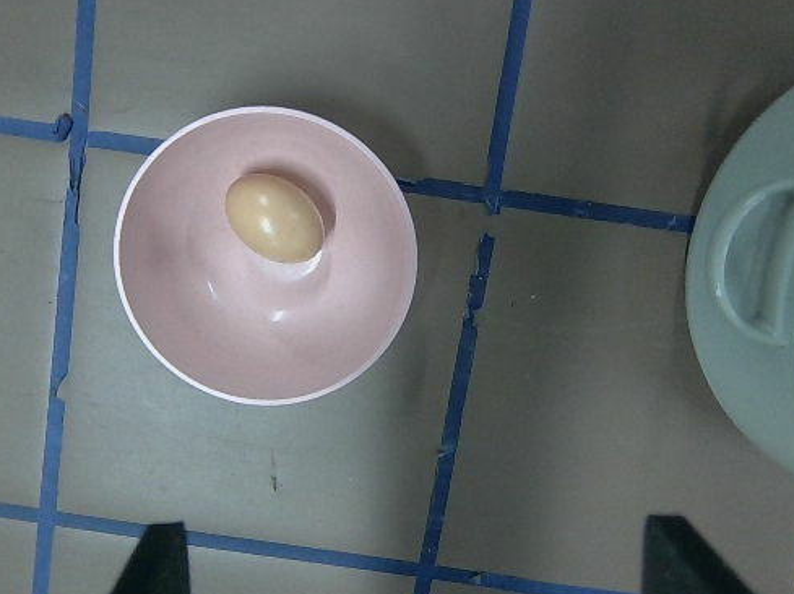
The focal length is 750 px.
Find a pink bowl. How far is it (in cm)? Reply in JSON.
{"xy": [262, 331], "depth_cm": 43.0}
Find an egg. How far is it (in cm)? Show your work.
Position in the image: (273, 215)
Opposite edges: (237, 180), (312, 255)
Span in pixels = √((312 - 237)² + (255 - 180)²) = 106 px
True span ≈ 5.8 cm
Distance = focal length · true span / span in pixels = 750 · 5.8 / 106 = 41.0 cm
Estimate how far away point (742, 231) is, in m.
0.365
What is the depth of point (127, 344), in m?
0.443
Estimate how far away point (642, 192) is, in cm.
42.5
